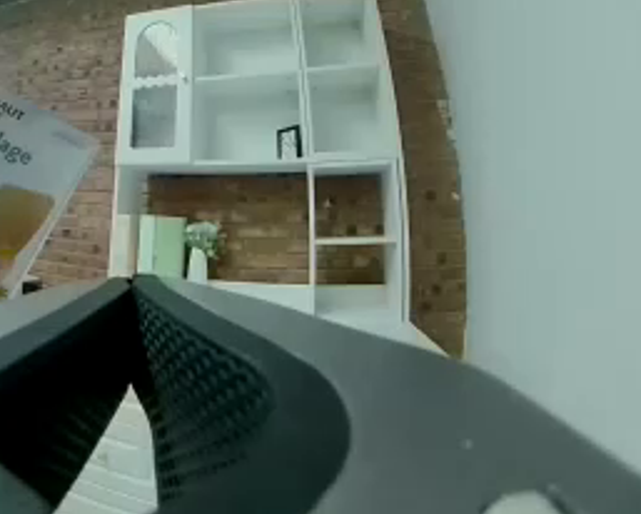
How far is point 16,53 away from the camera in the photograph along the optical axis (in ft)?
4.68

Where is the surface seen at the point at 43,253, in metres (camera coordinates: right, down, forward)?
(-1.285, 0.077, 1.549)

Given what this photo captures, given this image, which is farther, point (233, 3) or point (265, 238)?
point (265, 238)

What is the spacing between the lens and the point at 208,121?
147.6cm

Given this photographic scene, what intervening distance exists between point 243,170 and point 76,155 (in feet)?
4.33

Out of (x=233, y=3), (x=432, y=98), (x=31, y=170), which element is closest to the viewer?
(x=31, y=170)

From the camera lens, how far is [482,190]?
4.746 ft

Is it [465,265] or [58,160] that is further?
[465,265]

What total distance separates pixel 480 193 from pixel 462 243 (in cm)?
23.7

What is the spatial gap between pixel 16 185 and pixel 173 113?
1214 mm

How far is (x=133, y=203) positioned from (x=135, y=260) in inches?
10.69

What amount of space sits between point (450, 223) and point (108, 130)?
1538 mm

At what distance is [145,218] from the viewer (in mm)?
1244

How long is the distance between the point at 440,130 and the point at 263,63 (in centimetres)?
78.3

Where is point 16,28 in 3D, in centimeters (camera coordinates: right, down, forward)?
(-169.7, -124.8, 140.6)

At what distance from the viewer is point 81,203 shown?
5.052 feet

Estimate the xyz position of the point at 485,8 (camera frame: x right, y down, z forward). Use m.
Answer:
(0.599, -0.714, 1.123)

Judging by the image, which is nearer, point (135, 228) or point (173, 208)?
point (135, 228)

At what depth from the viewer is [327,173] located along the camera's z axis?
1.46 m

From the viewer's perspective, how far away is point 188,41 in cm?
119.4

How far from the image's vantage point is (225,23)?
4.358ft

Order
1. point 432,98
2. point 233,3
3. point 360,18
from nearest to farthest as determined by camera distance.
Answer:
point 233,3
point 360,18
point 432,98

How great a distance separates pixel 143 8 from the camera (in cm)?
146.0
